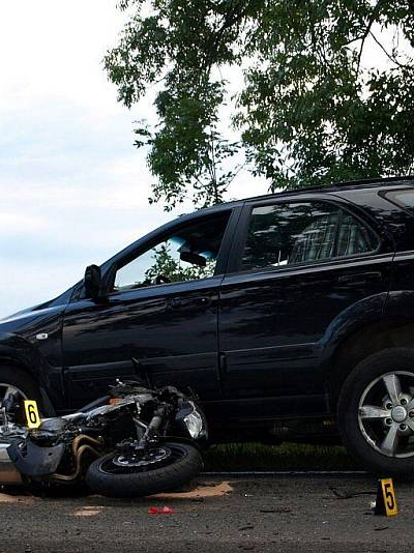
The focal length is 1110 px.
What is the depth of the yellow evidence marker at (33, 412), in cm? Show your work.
Edges: (28, 399), (34, 428)
Actual size across the line of sight ≈ 22.8 cm
Size in the image = √((34 − 28)² + (428 − 399)²) = 30 px
Distance = focal length × actual size ÷ size in the image = 1110 × 22.8 ÷ 30 = 843.6 cm
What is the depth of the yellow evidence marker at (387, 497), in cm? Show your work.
Edges: (386, 478), (386, 516)
Actual size across the line of sight ≈ 22.6 cm
Size in the image = 516 − 478 = 38 px
Distance = focal length × actual size ÷ size in the image = 1110 × 22.6 ÷ 38 = 660.2 cm
